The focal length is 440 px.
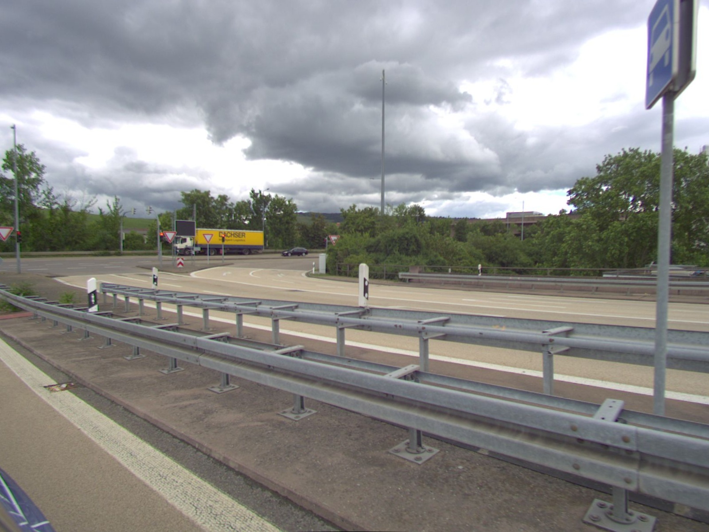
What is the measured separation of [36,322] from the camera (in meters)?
11.0

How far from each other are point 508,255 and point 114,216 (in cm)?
5824

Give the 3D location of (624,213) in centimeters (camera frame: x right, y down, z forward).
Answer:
(2776, -519, 4549)

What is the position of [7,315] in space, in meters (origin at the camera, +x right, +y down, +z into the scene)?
(-9.86, 1.38, 12.58)

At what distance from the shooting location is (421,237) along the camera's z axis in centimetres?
3629

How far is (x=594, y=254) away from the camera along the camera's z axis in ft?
149

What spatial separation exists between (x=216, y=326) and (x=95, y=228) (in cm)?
6511

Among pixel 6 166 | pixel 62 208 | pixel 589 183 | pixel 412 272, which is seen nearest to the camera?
pixel 412 272

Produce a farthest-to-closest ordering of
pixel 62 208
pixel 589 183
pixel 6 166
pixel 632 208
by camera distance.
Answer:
pixel 62 208 → pixel 6 166 → pixel 589 183 → pixel 632 208

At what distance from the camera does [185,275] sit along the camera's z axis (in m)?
32.8

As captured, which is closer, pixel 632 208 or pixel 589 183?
pixel 632 208

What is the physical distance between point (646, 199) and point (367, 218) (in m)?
28.5

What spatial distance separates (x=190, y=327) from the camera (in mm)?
8576

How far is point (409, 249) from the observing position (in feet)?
113

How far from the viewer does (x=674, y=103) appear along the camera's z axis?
2.71 meters

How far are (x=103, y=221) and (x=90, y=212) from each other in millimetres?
2077

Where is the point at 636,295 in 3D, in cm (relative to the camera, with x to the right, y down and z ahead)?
(1127, 115, 1763)

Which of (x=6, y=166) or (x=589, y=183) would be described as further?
(x=6, y=166)

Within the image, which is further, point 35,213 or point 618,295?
point 35,213

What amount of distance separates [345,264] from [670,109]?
3305 centimetres

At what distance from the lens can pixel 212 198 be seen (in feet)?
240

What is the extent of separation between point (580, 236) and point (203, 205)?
54998 mm

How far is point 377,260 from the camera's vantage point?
35430mm
